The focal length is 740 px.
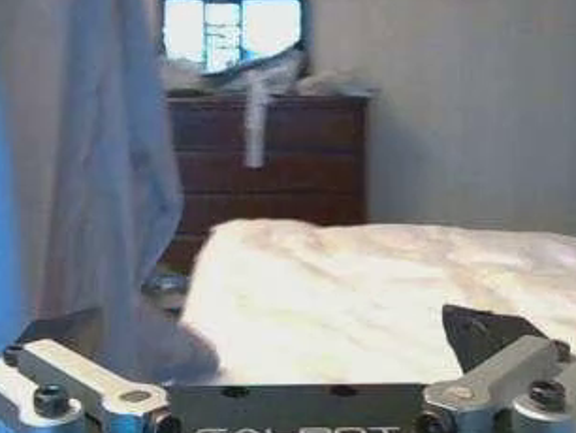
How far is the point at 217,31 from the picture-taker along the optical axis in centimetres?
348.2

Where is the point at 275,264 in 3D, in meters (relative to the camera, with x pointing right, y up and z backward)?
(-0.025, -0.085, -1.362)

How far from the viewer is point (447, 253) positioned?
152.6cm

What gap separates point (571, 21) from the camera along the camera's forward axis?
3.583 metres

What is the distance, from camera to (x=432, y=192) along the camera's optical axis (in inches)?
145.65

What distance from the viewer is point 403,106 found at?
11.867 feet

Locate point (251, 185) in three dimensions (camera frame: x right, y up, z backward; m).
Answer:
(-0.161, 0.136, -3.163)

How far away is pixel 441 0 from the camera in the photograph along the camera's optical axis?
353.4 centimetres

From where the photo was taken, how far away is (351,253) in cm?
151.3

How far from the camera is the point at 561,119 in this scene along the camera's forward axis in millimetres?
3667

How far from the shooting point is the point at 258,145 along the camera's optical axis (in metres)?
3.090

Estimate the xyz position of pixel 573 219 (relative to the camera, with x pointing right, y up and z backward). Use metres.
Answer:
(1.390, -0.006, -3.752)
